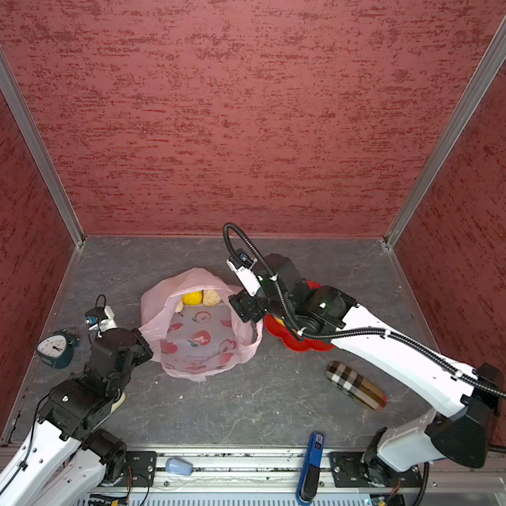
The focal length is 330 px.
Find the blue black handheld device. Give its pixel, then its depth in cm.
(317, 439), 76.7 cm
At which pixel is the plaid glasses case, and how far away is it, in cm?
(367, 392), 84.2 cm
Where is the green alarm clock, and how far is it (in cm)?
(56, 348), 89.9 cm
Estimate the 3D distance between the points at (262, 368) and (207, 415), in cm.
19.6
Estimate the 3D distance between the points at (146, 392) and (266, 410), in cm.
32.1
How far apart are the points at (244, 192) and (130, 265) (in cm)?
47.5
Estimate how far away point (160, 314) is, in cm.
80.1
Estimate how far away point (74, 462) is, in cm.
61.5
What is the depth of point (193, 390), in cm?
87.6
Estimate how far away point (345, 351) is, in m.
0.516
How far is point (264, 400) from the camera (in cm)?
86.3
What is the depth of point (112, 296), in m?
1.072
